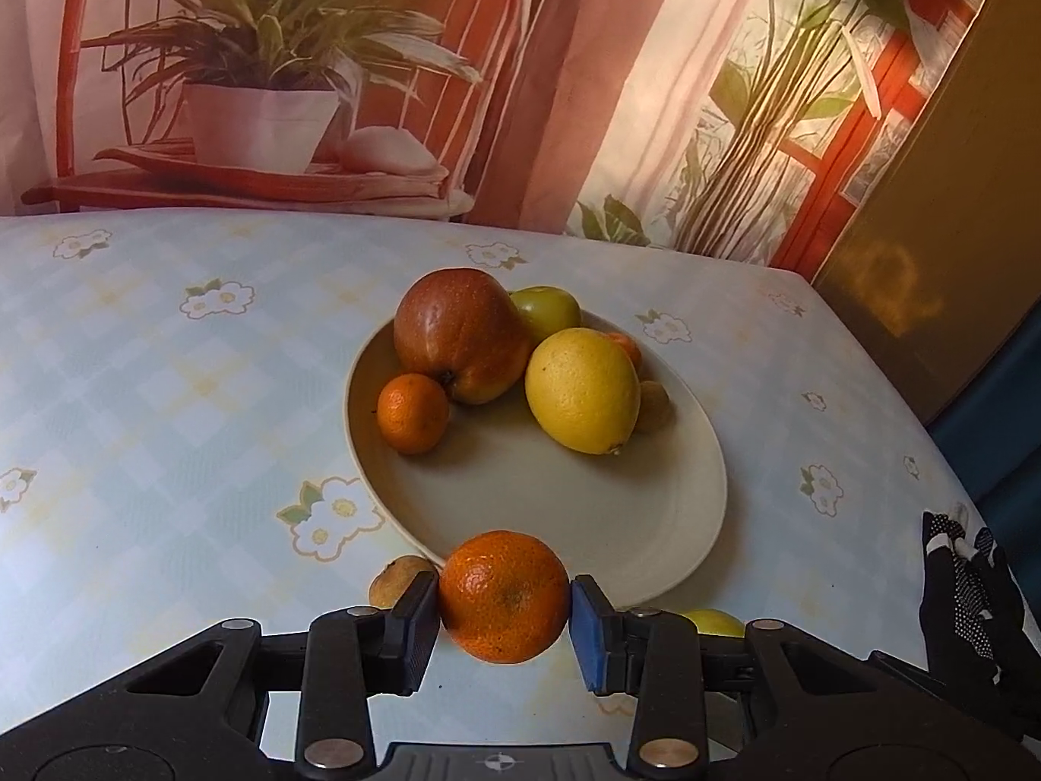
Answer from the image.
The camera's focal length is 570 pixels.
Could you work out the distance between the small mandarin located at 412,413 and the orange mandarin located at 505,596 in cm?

12.5 centimeters

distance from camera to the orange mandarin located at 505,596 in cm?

13.8 centimeters

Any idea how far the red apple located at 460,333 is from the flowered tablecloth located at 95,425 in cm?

18.7 centimeters

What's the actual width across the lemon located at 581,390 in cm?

5.4 centimeters

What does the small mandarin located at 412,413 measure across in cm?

3.4 centimeters

